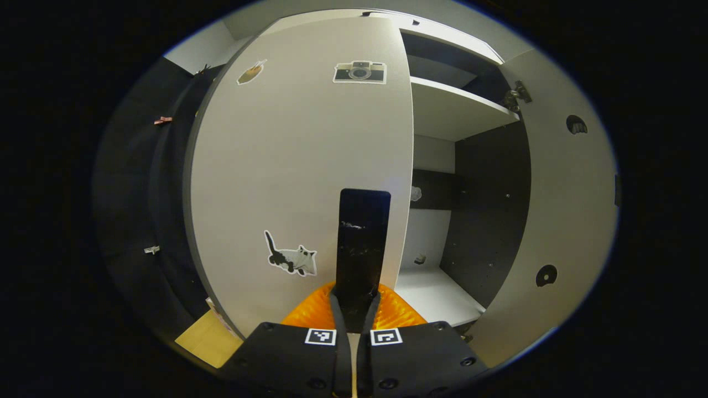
Taking depth into account, pixel (x=459, y=150) and pixel (x=323, y=90) are 0.429 meters apart.
The depth of pixel (x=273, y=147) is 0.144 meters.
As for pixel (x=420, y=106) and pixel (x=325, y=294), the farther away is pixel (x=420, y=106).
